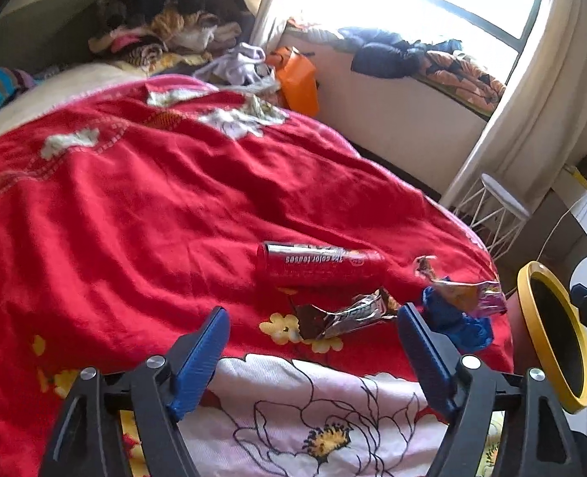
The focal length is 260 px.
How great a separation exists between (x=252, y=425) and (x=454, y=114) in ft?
5.02

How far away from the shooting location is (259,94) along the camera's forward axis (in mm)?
1146

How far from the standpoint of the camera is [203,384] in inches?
3.01

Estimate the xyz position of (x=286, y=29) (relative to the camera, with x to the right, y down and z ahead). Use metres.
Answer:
(-0.073, -1.427, 1.336)

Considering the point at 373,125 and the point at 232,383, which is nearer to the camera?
the point at 232,383

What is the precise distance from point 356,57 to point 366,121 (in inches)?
16.18

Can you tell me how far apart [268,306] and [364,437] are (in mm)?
100

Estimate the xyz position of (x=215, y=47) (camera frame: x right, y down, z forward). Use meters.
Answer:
(-0.501, -1.170, 1.213)

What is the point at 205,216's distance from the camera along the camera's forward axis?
0.20 meters

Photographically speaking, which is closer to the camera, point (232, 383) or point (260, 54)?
point (232, 383)

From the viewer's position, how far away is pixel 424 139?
1264 millimetres

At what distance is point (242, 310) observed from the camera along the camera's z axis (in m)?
0.15

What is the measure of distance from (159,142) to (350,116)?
1.45 meters

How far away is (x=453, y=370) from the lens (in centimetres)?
6.1

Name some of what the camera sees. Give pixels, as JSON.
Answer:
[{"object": "curtain", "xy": [531, 101]}]

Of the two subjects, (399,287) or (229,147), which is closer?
(399,287)

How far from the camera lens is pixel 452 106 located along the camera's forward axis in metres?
1.06

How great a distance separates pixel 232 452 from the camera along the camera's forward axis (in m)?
0.09
